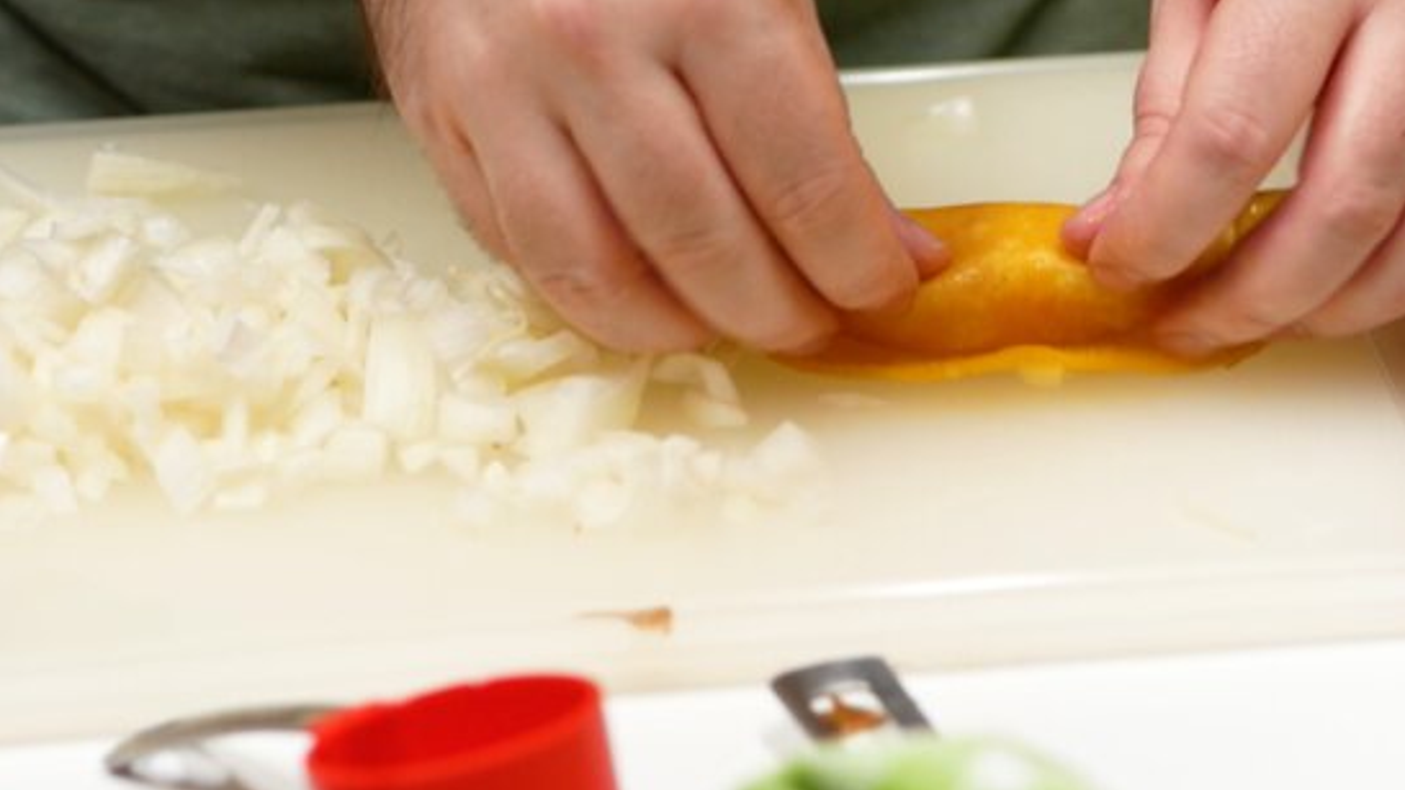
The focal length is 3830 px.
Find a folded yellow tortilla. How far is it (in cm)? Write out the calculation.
Pixel: (1020, 307)
Opposite edges: (788, 358), (1267, 214)
Apparent size = sqrt((1267 - 788)**2 + (358 - 214)**2) = 500 px
True size ~ 11.2 cm
Distance = focal length * true size / apparent size = 3830 * 11.2 / 500 = 85.8 cm
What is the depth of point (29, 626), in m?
0.797
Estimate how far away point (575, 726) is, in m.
0.656
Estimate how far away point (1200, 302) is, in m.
0.852
